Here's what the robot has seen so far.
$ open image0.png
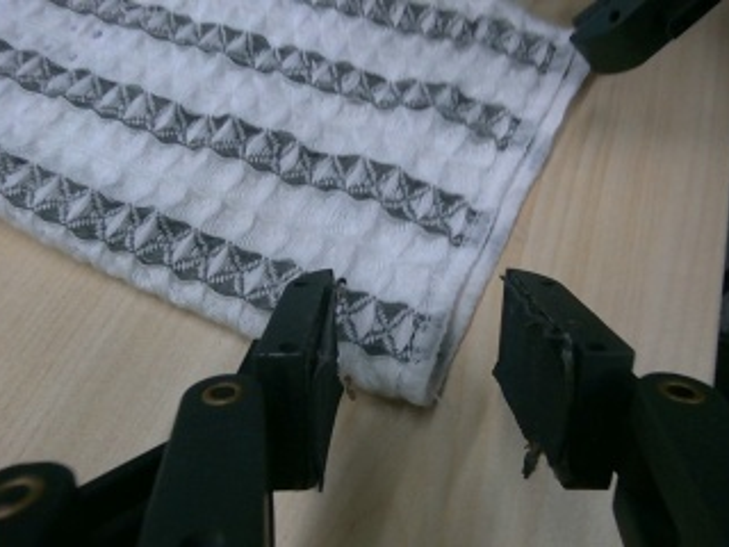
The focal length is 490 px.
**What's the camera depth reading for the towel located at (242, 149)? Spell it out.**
Fourteen centimetres

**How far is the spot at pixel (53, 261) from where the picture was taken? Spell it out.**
Thirteen centimetres

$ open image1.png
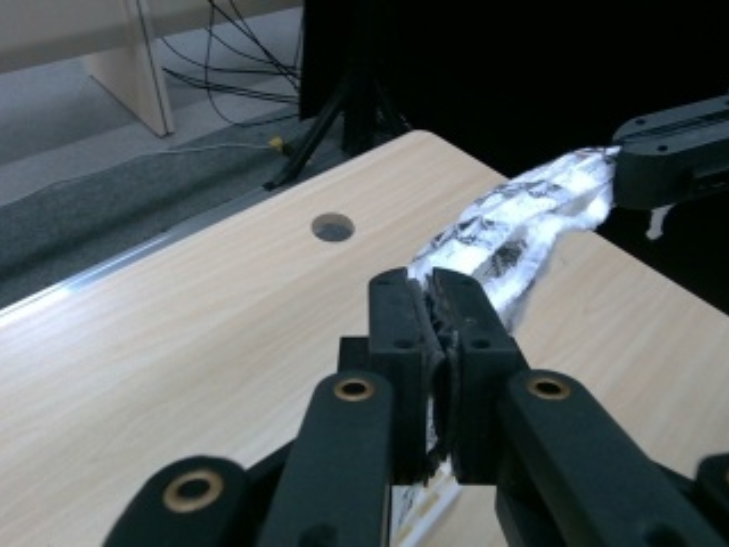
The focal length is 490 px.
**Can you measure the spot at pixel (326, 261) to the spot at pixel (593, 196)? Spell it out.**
Thirty-nine centimetres

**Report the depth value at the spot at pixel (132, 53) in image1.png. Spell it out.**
One hundred fifty-seven centimetres

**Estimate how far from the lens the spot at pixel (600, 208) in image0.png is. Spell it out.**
Thirteen centimetres

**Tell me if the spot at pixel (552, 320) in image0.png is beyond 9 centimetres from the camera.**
No

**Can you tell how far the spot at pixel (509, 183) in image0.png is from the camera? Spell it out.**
Thirteen centimetres

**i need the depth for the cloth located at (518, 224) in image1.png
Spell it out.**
Fifteen centimetres

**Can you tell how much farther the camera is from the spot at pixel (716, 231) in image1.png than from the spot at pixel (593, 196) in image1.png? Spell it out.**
Seventy-five centimetres

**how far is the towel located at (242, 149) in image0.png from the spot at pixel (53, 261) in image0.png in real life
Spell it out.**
Six centimetres

